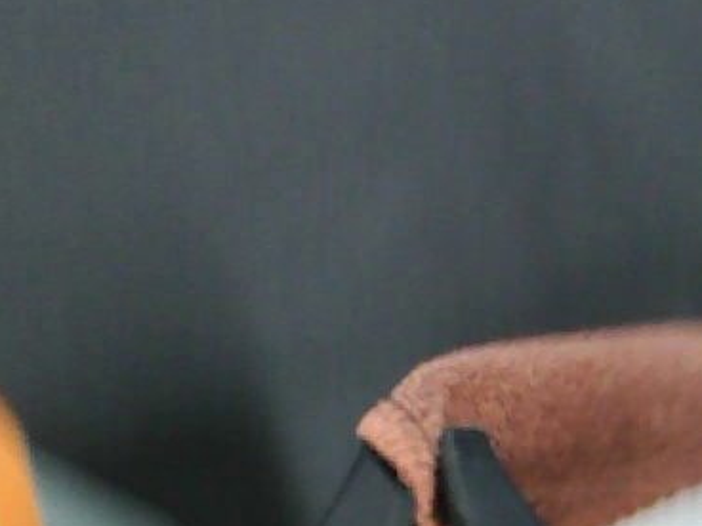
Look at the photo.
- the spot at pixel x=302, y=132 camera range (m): 0.495
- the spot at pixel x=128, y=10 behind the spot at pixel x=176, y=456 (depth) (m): 0.124
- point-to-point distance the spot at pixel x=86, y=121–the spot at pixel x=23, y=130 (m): 0.036
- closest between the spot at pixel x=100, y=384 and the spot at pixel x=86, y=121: spot at pixel x=100, y=384
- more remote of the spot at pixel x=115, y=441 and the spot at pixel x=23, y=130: spot at pixel x=23, y=130
